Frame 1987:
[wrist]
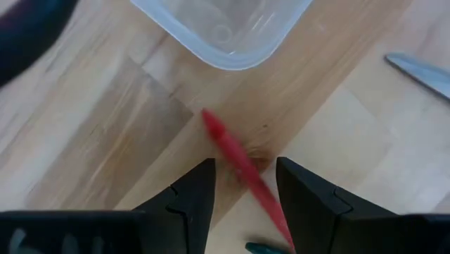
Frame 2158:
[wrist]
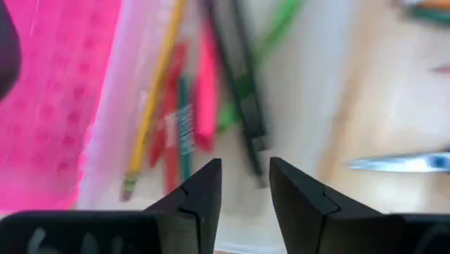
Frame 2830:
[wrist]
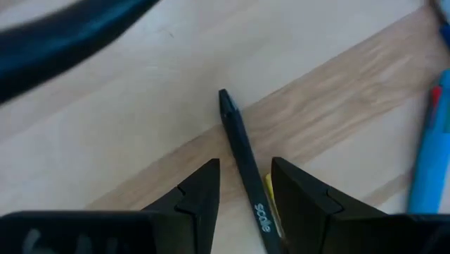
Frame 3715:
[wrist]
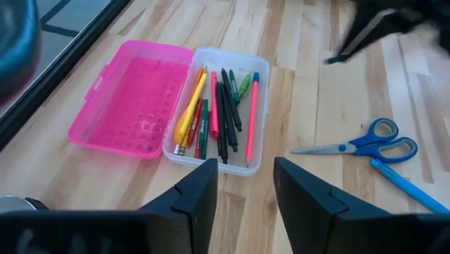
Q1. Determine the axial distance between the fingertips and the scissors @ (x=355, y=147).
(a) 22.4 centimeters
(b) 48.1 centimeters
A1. a

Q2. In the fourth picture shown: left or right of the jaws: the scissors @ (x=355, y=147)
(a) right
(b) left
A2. a

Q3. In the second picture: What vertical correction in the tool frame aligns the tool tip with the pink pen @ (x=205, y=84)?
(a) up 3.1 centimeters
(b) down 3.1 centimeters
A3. a

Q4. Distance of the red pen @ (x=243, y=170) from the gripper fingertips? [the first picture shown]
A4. 0.6 centimeters.

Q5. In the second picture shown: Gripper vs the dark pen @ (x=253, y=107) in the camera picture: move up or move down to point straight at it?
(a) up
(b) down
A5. a

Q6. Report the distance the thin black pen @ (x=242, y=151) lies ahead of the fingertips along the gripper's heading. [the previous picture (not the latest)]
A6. 1.3 centimeters.

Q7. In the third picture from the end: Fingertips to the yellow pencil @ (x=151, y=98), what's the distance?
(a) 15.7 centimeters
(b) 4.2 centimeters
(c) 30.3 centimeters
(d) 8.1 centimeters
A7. d

